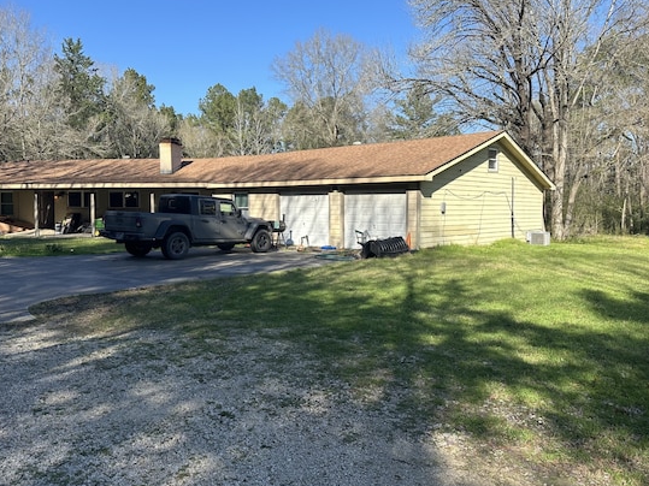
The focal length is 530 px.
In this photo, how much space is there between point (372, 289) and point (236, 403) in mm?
6042

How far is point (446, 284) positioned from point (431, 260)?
3907mm

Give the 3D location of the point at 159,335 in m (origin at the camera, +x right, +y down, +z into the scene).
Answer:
(-2.08, 1.16, 6.63)

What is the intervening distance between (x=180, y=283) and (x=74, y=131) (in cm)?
3021

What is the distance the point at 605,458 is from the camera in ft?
11.6

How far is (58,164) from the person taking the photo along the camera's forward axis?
92.3ft

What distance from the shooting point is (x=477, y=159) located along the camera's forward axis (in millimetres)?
18902

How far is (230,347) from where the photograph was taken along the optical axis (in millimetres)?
6080

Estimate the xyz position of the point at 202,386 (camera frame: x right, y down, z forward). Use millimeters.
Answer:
(-1092, 1290, 4729)

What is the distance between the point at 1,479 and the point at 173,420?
3.85ft

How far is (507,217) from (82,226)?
19.5m

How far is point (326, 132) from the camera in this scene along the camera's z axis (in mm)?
45854

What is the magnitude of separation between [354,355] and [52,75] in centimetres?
3858

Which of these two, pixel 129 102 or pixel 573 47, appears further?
pixel 129 102

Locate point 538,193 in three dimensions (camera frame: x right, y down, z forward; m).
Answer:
(9.33, -2.18, 22.97)

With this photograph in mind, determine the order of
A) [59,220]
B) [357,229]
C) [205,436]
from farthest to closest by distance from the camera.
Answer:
[59,220] > [357,229] > [205,436]

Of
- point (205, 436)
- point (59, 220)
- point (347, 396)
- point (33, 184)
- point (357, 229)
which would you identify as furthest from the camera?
point (59, 220)

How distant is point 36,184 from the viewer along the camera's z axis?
73.8 ft

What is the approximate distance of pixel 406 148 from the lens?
65.5 feet

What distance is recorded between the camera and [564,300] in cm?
892

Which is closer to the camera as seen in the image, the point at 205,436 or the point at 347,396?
the point at 205,436

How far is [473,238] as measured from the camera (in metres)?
19.1

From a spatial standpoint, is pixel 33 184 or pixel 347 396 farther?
pixel 33 184
